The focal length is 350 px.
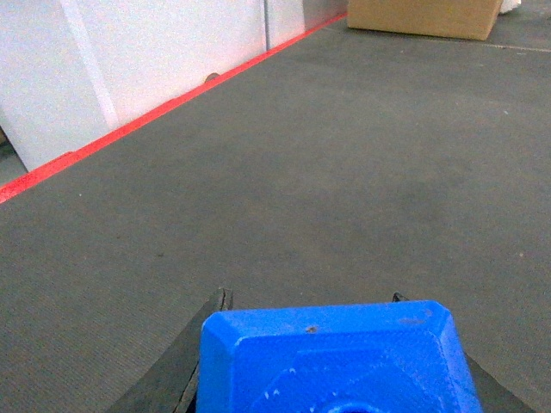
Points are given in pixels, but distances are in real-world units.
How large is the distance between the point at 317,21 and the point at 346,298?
1256mm

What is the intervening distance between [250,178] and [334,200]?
5.26 inches

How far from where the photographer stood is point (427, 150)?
57.2 centimetres

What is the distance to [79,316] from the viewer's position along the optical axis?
337 millimetres

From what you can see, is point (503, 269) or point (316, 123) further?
point (316, 123)

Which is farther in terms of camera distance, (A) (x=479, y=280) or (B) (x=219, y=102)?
(B) (x=219, y=102)

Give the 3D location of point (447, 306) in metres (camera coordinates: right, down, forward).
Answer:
(0.161, 0.091, 0.336)

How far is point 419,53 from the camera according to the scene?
3.241 ft

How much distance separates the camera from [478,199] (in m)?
0.47

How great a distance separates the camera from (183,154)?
588 millimetres

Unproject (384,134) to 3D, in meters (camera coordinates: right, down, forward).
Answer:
(0.183, -0.143, 0.620)

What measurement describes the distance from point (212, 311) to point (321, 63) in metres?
0.98

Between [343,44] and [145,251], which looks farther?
[343,44]

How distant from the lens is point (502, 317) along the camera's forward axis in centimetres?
32.4

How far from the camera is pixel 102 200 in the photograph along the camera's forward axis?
490 mm

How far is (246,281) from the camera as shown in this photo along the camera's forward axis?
1.210 feet

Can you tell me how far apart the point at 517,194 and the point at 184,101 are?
65.9 centimetres
